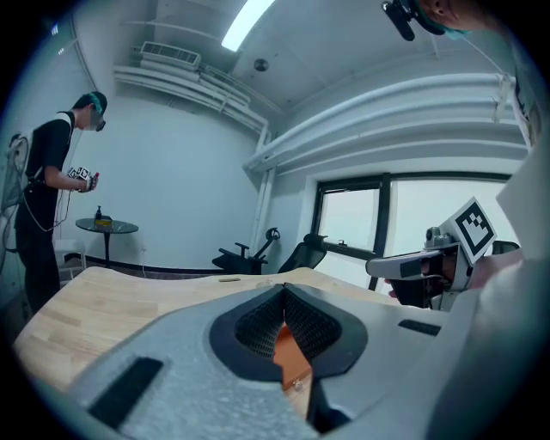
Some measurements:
### Is pixel <364, 266> more remote from the camera than pixel <267, 127>? Reply YES or NO.
NO

### Give me the depth of pixel <234, 128>. (Unit: feet) Digits only.
6.7

### From the camera, how far is pixel <228, 159> (feet)? Digits only.
6.7

### I want to know how far pixel <353, 172> is from the camera. (Unit: feet) Digits only.
4.3

### What's the straight distance from pixel <353, 172> over to pixel <266, 269> (feet)? Digits only.
6.0

